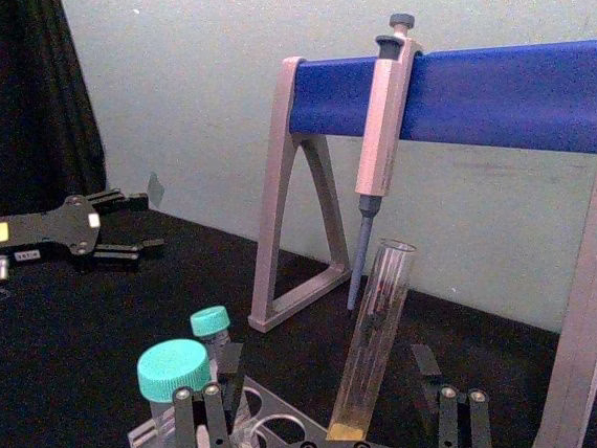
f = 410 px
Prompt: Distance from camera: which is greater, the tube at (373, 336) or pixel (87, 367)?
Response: Pixel (87, 367).

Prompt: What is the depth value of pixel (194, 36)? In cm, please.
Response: 63.2 cm.

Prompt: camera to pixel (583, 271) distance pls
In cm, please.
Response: 24.4 cm.

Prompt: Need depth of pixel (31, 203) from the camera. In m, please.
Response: 0.932 m.

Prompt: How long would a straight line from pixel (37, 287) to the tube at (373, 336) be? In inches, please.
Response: 21.0 in.

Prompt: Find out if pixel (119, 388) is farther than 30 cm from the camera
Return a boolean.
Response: True

